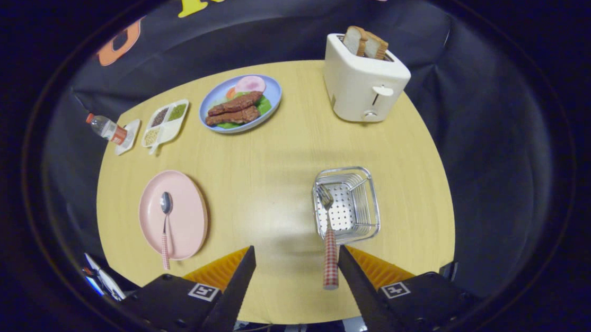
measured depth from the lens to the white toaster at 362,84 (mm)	240
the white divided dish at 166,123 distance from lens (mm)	368
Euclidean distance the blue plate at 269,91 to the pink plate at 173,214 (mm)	400
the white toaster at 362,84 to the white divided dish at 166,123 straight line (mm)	496
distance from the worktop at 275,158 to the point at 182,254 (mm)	301
